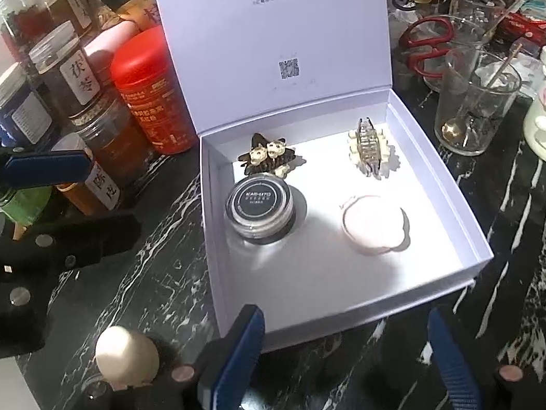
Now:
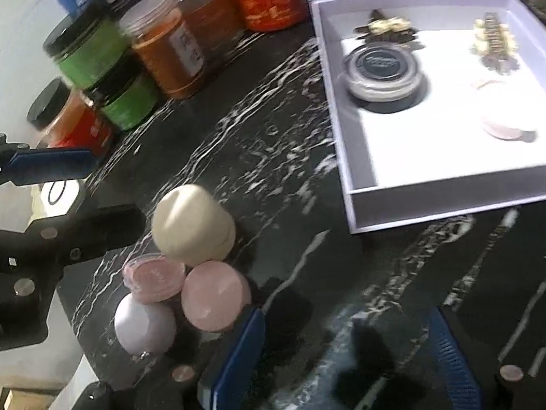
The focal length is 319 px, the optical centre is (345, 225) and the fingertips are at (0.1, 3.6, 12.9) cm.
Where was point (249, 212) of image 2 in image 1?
[167, 339]
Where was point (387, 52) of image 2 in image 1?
[262, 185]
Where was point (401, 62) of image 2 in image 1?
[275, 195]
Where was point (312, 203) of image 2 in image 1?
[212, 333]
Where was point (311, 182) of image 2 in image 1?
[210, 314]
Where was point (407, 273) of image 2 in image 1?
[291, 387]
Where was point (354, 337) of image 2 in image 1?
out of view
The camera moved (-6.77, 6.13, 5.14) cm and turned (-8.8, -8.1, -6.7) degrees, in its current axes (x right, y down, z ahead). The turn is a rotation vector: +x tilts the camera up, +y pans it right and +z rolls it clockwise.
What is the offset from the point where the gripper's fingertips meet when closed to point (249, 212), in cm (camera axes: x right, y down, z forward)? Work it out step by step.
Match in image 1: (167, 339)
Lens distortion: too large to triangulate
Depth ≈ 24.8 cm
Right of the camera ≈ -7.7 cm
Down from the camera ≈ -1.1 cm
From the fingertips = (right, down, depth) - fingertips = (-7.7, -1.1, 24.8) - (0.1, 3.6, 12.9) = (-7.8, -4.7, 11.9) cm
Would closing now pinch that exact spot? no
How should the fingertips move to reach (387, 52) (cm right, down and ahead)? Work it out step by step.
Match in image 1: (262, 185)
Lens distortion: too large to triangulate
Depth ≈ 25.3 cm
Right of the camera ≈ 3.7 cm
Down from the camera ≈ -15.5 cm
From the fingertips = (right, down, depth) - fingertips = (3.7, -15.5, 25.3) - (0.1, 3.6, 12.9) = (3.6, -19.1, 12.4) cm
Would closing now pinch that exact spot? no
